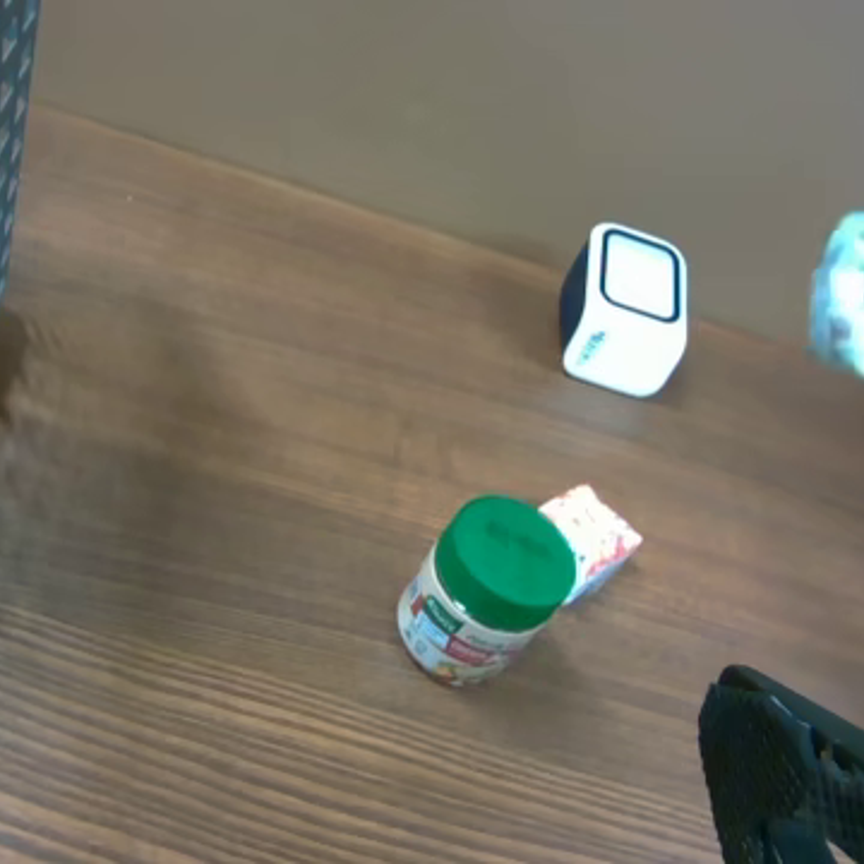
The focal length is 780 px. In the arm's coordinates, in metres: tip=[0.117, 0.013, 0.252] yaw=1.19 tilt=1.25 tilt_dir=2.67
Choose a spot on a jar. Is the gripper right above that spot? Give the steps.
Jar: at (490, 589)
Where the gripper would land: below the picture
Gap right in the picture ≈ 0.135 m
Gap up in the picture ≈ 0.158 m
Picture right, in the arm's axes = (cos(yaw), sin(yaw)) = (cos(1.19), sin(1.19)) = (0.372, 0.928)
Picture up, in the arm's axes = (-sin(yaw), cos(yaw)) = (-0.928, 0.372)
Move = gap right × picture right + gap up × picture up = 0.135 × (0.372, 0.928) + 0.158 × (-0.928, 0.372) = (-0.096, 0.184) m
Target = tip + move = (0.117, 0.013) + (-0.096, 0.184) = (0.021, 0.197) m
Length of the move = √((-0.096)² + 0.184²) = 0.208 m
Lined up (within 0.02 m)? 0.208 ≥ 0.02, so no
